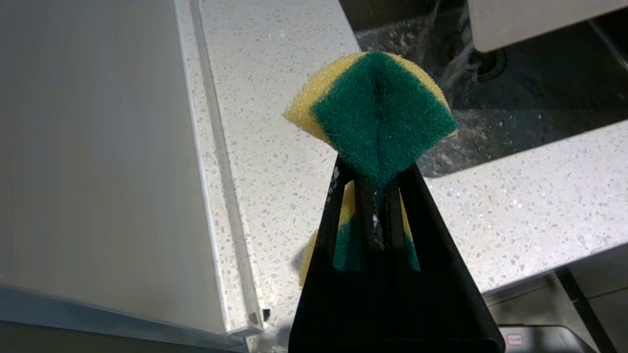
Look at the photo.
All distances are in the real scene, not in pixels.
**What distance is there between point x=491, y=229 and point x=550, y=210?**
5.4 cm

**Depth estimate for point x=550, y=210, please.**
30.8 cm

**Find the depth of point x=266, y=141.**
36.4 cm

